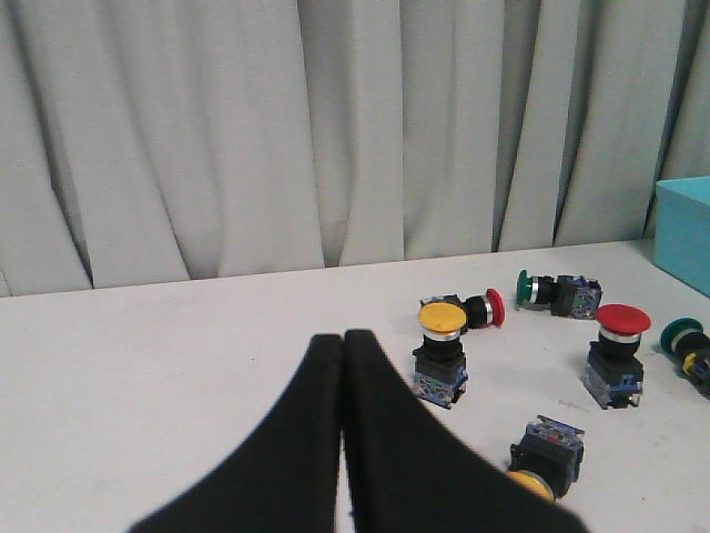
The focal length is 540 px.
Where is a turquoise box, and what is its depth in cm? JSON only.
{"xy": [681, 254], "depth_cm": 60.2}
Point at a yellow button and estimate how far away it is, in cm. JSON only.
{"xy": [442, 317], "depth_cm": 42.1}
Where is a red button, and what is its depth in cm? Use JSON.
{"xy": [622, 319], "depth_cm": 41.3}
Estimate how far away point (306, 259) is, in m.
0.675
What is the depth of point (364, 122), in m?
0.604
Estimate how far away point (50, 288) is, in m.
0.641
